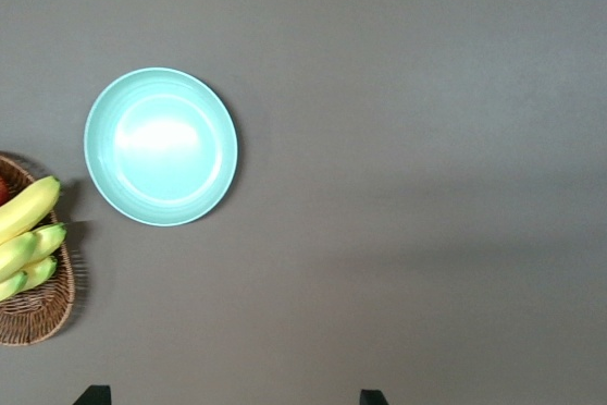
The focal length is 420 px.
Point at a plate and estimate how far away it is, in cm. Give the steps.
Pixel: (161, 135)
Endpoints: (160, 68), (160, 225)
Span in pixels = 225 - 68 = 157 px
Actual span ≈ 19.8 cm
Distance from the camera = focal length × actual span / span in pixels = 420 × 19.8 / 157 = 53.0 cm
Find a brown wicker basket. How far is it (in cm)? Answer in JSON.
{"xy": [31, 317], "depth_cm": 62.1}
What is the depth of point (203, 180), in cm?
56.2
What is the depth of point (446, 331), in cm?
61.1
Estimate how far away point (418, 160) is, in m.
0.553
